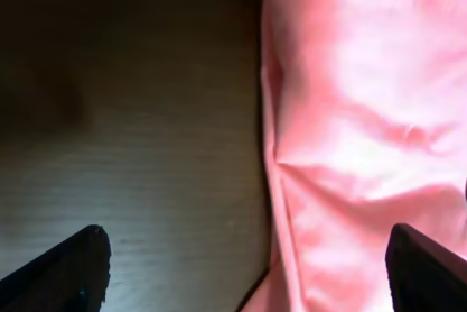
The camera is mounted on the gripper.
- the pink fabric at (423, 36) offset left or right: 7.8 centimeters right
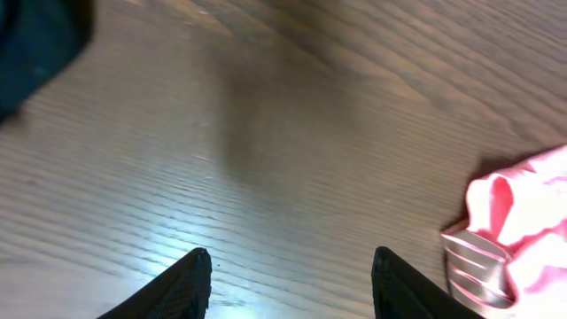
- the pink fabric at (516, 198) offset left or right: 18.7 centimeters right
